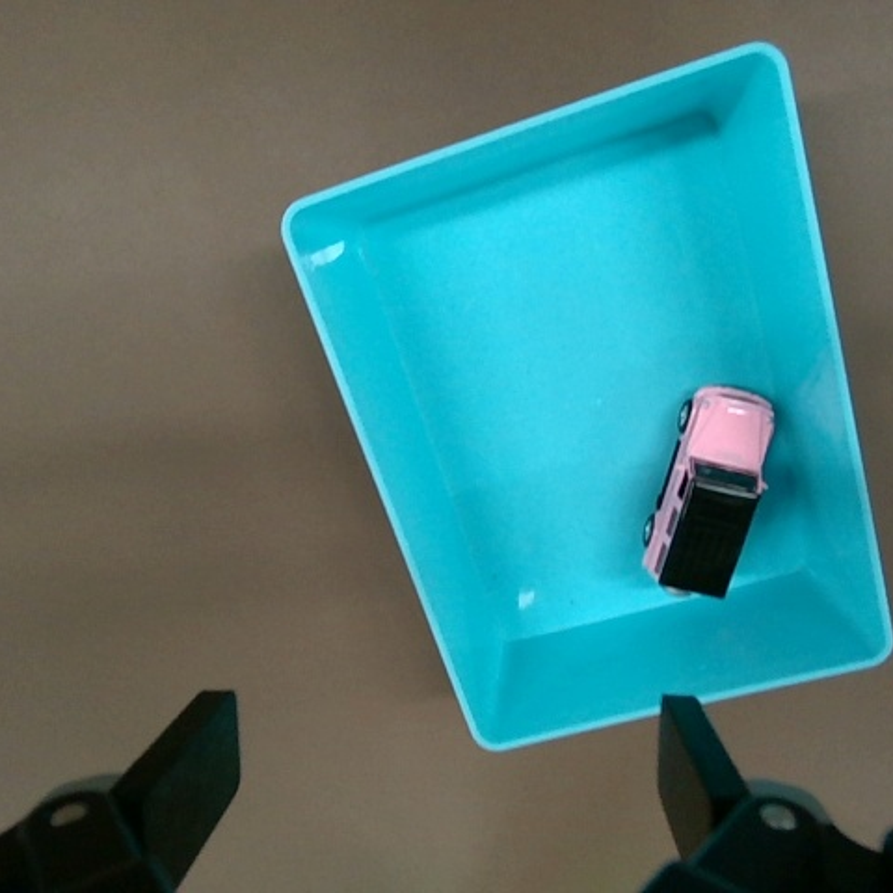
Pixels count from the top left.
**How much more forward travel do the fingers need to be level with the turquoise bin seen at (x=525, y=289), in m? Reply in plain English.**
Measured along the approach axis, the fingertips are short of the turquoise bin seen at (x=525, y=289) by 0.296 meters.

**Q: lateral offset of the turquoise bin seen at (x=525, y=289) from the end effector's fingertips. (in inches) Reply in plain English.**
Measured sideways from the fingers, the position of the turquoise bin seen at (x=525, y=289) is 1.1 inches to the right.

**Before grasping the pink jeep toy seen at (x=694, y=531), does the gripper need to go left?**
no

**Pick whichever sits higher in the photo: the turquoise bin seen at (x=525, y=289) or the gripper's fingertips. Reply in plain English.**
In the photo, the turquoise bin seen at (x=525, y=289) appears higher than the gripper's fingertips.

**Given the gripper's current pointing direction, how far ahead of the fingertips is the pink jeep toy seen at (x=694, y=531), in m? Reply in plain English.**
The forward distance from the fingertips along the gripper's axis to the pink jeep toy seen at (x=694, y=531) is 0.258 meters.

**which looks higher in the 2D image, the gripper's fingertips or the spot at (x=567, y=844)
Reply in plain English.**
In the 2D image, the gripper's fingertips appear higher than the spot at (x=567, y=844).

